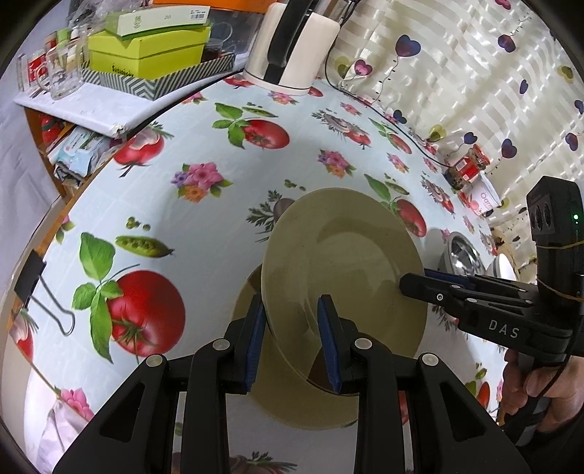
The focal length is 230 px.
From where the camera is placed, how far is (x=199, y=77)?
0.298 metres

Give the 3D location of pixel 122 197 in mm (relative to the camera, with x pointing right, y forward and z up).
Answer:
(-160, 167, 46)

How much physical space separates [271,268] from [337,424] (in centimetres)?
12.1

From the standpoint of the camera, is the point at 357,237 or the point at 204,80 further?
the point at 204,80

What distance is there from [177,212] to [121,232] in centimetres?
5.6

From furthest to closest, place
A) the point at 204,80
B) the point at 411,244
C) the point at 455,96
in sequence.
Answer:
1. the point at 455,96
2. the point at 204,80
3. the point at 411,244

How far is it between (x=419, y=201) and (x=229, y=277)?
1.096 ft

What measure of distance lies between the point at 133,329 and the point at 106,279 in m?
0.047

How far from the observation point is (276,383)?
4.94 inches

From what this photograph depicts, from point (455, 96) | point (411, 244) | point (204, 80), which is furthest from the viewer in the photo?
point (455, 96)

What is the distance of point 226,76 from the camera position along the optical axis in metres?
0.364

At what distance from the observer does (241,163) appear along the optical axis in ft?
0.763

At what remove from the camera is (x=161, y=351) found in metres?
0.129

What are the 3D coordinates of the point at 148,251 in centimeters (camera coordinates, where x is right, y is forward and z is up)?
(-11.6, 15.7, -0.6)

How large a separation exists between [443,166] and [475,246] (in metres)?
0.232

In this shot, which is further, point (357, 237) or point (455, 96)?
point (455, 96)

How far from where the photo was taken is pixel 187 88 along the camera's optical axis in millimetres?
285

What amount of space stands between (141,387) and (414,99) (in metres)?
0.686

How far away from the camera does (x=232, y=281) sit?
173mm

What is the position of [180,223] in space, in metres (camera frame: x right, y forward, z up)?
(-0.095, 0.179, 0.019)

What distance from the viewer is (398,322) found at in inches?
6.10

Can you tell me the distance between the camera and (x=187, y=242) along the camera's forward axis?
0.174 metres

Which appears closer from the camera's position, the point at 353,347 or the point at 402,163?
the point at 353,347
